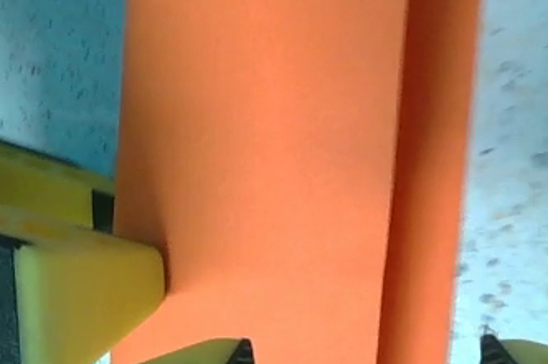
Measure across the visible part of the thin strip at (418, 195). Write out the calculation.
True size: about 1.6 cm
Edge pixels: (393, 193), (462, 200)
Apparent size = sqrt((462 - 393)^2 + (200 - 193)^2) = 69 px
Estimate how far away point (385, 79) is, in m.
0.136
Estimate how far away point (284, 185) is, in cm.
14.6
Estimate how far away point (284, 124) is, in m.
0.145
